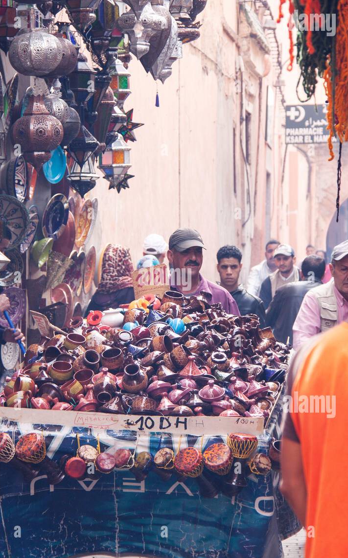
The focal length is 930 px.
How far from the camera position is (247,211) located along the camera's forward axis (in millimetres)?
19632

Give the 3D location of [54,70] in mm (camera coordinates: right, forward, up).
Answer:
(-729, 5719, 1274)

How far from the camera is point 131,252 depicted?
34.6 feet

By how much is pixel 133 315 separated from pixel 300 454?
249 cm

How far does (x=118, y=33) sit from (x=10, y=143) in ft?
3.69

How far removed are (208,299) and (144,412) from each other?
139cm

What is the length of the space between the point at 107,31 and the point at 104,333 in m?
2.82

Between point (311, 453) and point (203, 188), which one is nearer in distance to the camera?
point (311, 453)

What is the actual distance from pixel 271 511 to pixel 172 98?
9008 millimetres

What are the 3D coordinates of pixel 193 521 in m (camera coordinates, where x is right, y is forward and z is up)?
(0.08, 3.88, -1.01)

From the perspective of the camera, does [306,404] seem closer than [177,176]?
Yes

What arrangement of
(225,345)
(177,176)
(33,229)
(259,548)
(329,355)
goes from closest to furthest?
(329,355) < (259,548) < (225,345) < (33,229) < (177,176)

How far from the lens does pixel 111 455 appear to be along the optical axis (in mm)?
3874

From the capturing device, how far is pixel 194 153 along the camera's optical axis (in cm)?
1390

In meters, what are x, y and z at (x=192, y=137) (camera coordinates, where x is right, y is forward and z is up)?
(0.27, 13.70, 2.07)

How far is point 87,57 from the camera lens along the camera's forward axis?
9.03 meters

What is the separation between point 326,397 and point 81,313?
20.5ft

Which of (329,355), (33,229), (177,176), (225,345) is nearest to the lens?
(329,355)

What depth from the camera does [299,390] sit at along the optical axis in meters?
2.23

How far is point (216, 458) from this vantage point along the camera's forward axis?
3.77 metres

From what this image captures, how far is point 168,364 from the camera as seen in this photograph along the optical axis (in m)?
4.25

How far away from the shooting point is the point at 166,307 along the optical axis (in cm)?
485

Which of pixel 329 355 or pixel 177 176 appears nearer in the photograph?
pixel 329 355
